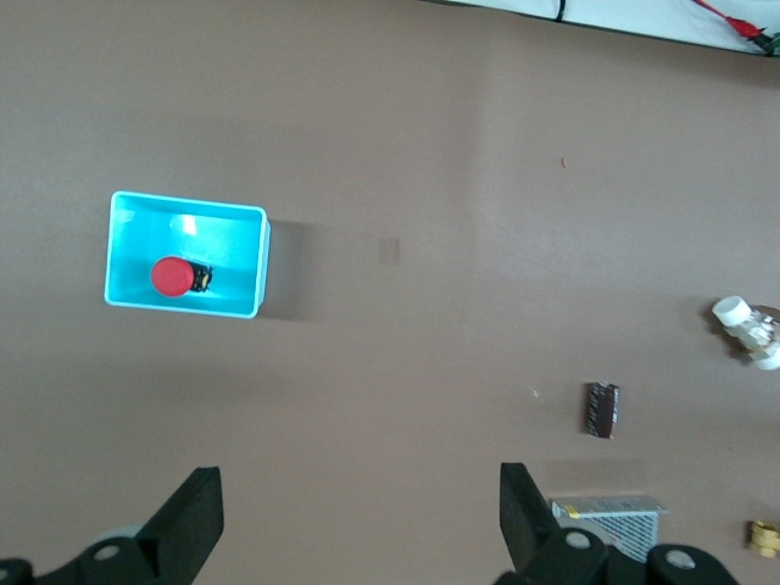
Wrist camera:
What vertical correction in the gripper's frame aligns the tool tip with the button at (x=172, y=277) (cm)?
Go 5.7 centimeters up.
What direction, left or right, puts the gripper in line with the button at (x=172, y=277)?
Left for the button at (x=172, y=277).
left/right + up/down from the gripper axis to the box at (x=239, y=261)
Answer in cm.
Move the gripper 16.5 centimeters to the left and 7.1 centimeters up.
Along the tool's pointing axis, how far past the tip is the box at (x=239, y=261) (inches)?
14.9 inches in the pointing direction.
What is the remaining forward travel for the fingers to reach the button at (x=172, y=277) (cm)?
29.1 centimeters forward.
